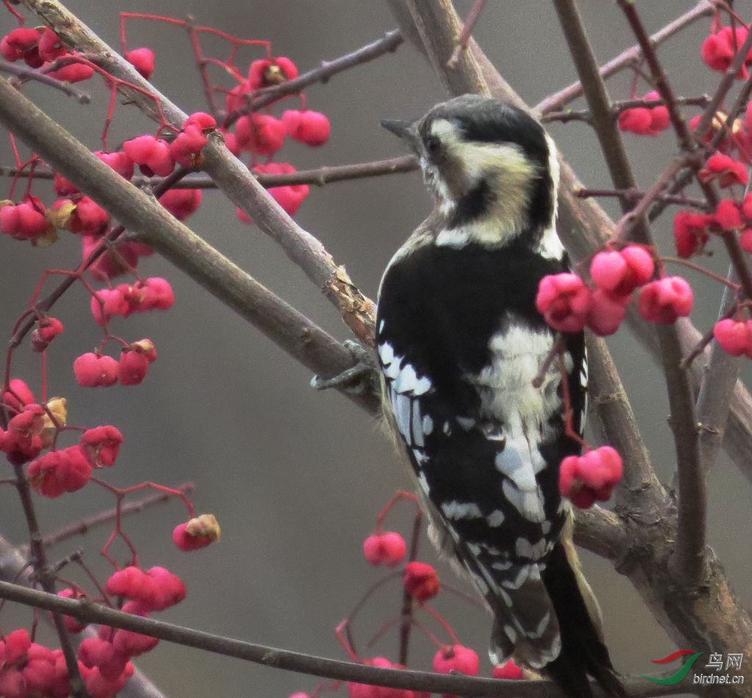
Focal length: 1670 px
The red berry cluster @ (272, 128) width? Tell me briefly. Somewhere near 2.9 cm.
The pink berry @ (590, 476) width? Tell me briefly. Somewhere near 1.4 cm.
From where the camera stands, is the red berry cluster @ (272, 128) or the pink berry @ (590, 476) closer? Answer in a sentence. The pink berry is nearer.
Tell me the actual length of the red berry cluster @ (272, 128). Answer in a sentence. My estimate is 4.4 cm.
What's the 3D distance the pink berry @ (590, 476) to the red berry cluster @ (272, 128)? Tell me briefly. Straight line: 16.9 cm.
